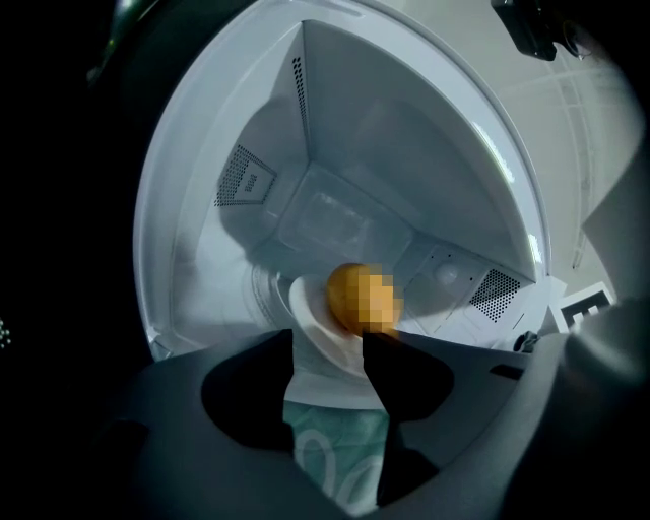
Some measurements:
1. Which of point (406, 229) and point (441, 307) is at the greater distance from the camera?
point (406, 229)
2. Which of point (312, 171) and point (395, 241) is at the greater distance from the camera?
point (395, 241)
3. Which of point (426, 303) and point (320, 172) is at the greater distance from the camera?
point (320, 172)
